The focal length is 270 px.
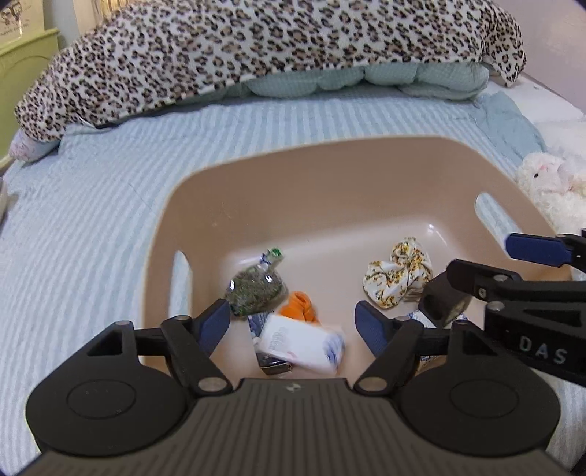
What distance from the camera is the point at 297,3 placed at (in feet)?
1.357

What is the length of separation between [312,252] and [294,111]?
0.378 metres

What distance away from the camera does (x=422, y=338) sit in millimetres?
85

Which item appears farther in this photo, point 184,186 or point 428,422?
point 184,186

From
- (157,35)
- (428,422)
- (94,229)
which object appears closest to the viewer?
(428,422)

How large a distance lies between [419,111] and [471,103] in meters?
0.247

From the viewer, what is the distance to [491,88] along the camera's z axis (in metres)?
0.541

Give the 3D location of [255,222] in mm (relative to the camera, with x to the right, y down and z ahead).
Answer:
(-38, -16, 269)

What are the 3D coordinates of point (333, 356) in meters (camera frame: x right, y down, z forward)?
(0.030, 0.087, 0.188)

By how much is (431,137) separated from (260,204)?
185mm

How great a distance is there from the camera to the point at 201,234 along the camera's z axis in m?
0.240

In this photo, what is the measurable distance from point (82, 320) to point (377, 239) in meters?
0.355

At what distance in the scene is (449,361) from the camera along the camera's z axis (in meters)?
0.063

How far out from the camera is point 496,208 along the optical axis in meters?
0.213

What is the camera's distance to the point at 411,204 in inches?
11.40

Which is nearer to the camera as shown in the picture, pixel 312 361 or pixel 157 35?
pixel 312 361

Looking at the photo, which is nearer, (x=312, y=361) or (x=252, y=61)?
(x=312, y=361)

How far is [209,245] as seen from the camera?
25.4 centimetres

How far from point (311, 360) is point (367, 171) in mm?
178

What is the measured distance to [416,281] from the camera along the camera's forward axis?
233 mm

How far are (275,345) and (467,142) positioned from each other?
0.509 metres

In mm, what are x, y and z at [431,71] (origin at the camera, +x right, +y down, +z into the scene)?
(344, -417, 523)

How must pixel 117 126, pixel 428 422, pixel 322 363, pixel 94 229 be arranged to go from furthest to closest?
pixel 117 126 → pixel 94 229 → pixel 322 363 → pixel 428 422
